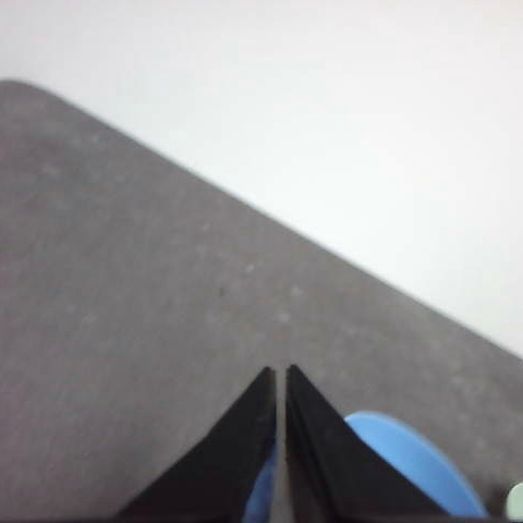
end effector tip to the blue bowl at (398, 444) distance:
29.6 centimeters
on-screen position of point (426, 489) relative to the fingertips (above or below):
below
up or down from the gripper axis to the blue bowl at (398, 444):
down
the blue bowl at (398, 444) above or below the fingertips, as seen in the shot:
below
